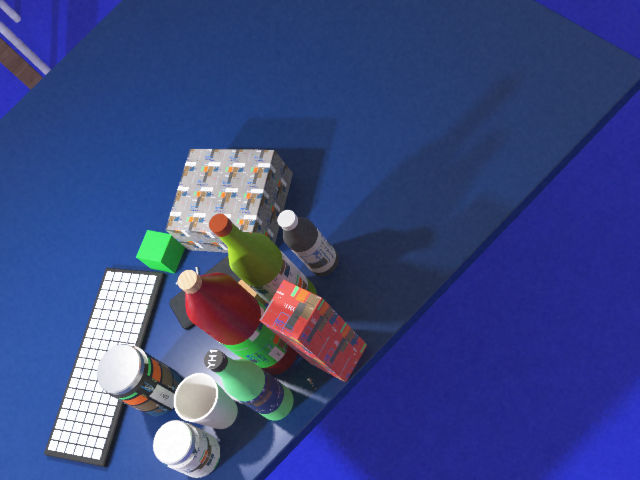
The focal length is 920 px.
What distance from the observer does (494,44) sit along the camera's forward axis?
165.2cm

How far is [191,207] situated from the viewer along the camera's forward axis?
1627 mm

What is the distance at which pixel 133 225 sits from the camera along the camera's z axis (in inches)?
69.84

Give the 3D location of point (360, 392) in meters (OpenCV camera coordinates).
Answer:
(0.103, 0.389, 2.339)

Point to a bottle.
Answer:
(234, 320)

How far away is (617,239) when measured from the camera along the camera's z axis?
7.440 ft

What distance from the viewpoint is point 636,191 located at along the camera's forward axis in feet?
7.556

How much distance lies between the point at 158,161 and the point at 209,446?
62.0 cm

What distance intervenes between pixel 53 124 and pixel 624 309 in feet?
4.533

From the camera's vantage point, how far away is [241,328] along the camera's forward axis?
136.6 cm

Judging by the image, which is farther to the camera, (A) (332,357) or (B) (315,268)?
(B) (315,268)

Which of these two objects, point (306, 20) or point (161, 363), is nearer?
point (161, 363)

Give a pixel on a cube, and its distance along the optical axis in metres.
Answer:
[160, 251], 1.652 metres

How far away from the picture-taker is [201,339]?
5.277 feet

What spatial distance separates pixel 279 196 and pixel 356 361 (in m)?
0.346

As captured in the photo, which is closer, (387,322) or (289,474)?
(387,322)

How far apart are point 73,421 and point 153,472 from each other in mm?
190

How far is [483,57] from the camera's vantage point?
5.409ft

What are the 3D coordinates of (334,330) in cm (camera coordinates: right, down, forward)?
(2.2, 13.6, 138.0)
